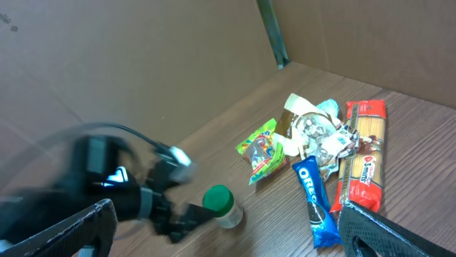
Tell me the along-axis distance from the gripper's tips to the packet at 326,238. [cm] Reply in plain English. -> For the fingertips to be even with the packet at 326,238, the arm must advance 21.3 centimetres.
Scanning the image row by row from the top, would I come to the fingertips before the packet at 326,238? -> Yes.
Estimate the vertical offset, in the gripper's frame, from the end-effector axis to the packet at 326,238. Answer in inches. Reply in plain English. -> The gripper's vertical error to the packet at 326,238, expressed in its own frame, is 10.6 inches down.
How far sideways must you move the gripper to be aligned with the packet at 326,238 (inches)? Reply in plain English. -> The arm's lateral step to align the jaws with the packet at 326,238 is 6.8 inches right.
